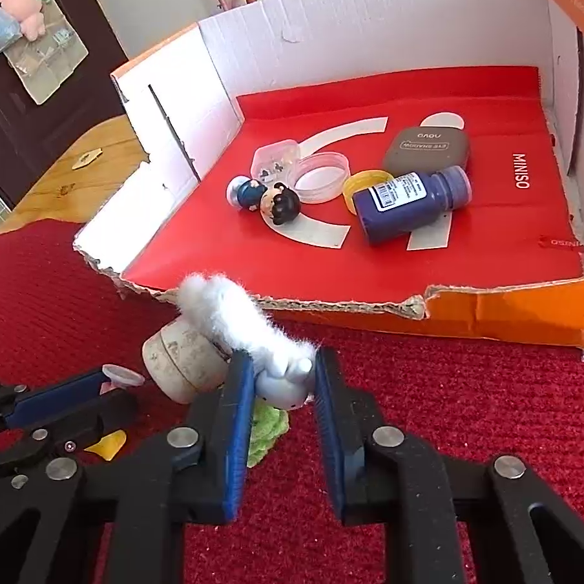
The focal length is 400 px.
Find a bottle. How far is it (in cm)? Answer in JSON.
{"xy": [389, 208], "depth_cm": 18.2}
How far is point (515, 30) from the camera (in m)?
0.204
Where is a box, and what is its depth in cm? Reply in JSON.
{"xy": [494, 31], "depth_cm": 21.3}
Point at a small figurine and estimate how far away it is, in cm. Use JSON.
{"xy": [278, 203], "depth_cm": 22.5}
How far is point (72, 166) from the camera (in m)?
0.512
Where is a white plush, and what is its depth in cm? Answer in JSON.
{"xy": [214, 302], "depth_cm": 13.0}
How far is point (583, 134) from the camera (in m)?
0.158
